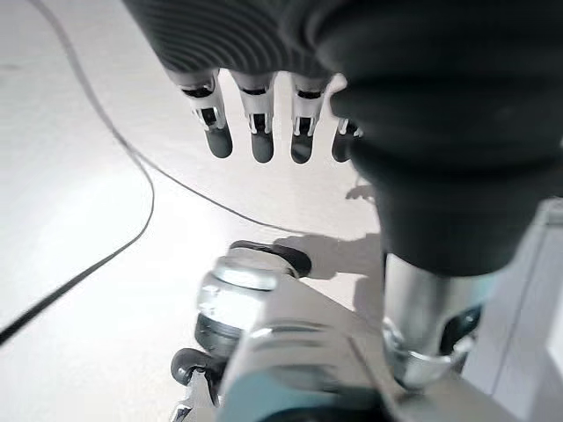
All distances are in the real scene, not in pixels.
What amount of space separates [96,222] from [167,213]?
0.152 m

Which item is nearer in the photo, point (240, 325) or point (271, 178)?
point (240, 325)

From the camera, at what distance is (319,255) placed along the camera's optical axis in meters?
0.662

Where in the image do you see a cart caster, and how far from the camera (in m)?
(233, 302), 0.309 m

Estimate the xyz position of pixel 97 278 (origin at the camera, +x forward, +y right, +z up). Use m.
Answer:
(0.603, -0.406, -0.104)

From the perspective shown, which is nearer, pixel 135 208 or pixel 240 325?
pixel 240 325

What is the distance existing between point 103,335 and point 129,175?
0.363 meters

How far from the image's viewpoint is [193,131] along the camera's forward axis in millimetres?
634

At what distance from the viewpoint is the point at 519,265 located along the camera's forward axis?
0.538m

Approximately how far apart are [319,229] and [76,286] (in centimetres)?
56.9

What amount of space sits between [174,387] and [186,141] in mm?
559

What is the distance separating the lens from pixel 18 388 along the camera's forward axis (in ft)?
1.959

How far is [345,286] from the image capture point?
66.2 cm

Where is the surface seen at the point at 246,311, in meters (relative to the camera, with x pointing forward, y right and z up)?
(0.306, -0.036, -0.091)

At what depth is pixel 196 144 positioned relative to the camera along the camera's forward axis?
634mm

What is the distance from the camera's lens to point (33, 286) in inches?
23.20

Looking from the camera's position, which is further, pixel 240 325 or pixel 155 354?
pixel 155 354

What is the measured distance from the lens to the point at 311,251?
2.170 feet
